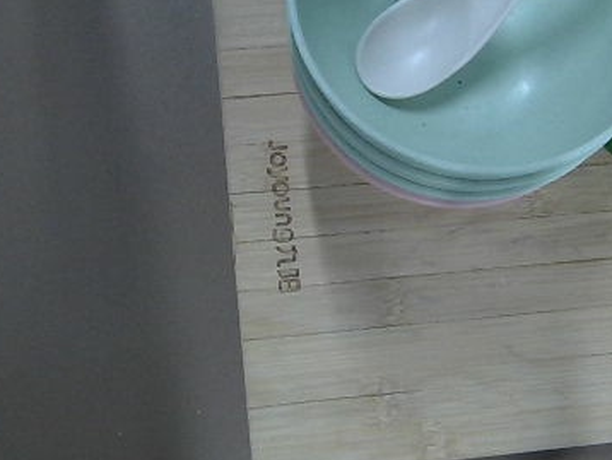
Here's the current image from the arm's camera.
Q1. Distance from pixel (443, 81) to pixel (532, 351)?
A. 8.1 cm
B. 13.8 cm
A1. B.

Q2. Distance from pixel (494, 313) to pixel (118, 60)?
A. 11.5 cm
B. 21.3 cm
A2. B.

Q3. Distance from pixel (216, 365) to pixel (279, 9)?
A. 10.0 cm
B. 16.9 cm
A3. B.

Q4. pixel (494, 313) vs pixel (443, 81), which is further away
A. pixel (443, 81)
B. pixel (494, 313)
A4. B.

